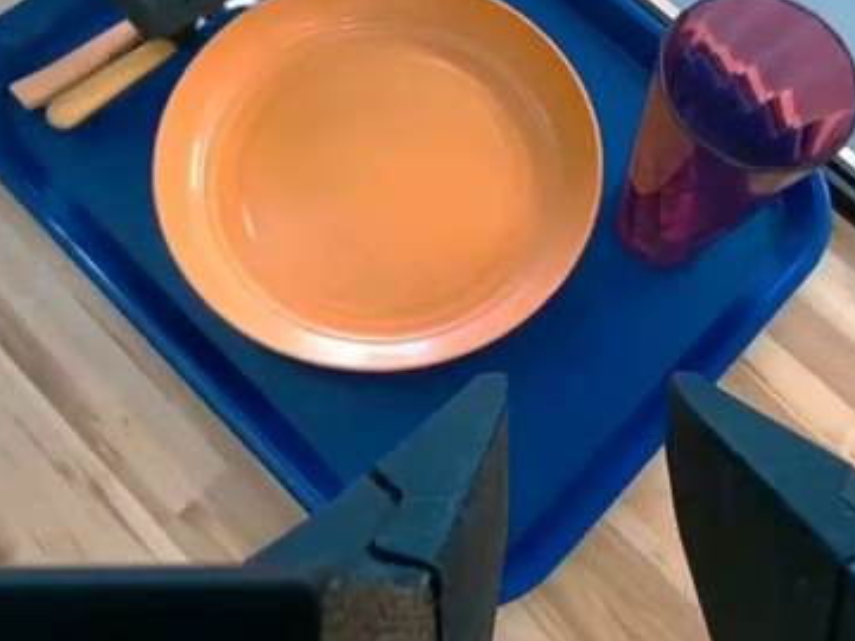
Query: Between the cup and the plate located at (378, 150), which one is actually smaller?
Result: The cup
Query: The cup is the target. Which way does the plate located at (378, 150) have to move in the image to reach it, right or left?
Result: Right
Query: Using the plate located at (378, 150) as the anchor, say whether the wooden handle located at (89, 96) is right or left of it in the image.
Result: Left
